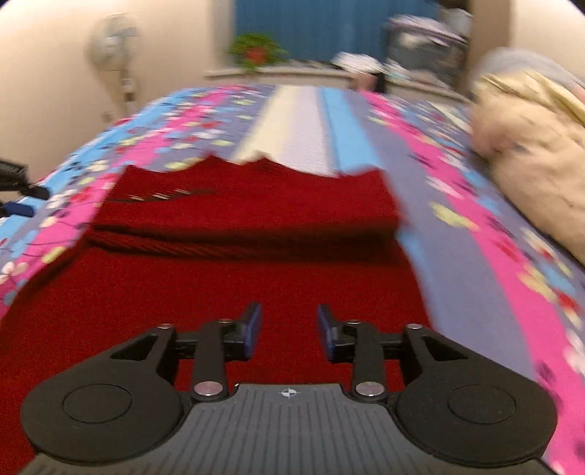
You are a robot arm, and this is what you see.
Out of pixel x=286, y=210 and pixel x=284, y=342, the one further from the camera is pixel x=286, y=210.
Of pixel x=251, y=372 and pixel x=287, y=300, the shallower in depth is pixel x=251, y=372.
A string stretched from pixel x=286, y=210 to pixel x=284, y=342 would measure 16.5 cm.
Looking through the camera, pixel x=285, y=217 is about 31.8 cm away.
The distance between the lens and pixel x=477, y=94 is 50.1 cm.
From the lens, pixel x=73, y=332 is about 21.8 cm away.
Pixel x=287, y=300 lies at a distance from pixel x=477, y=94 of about 69.7 cm.
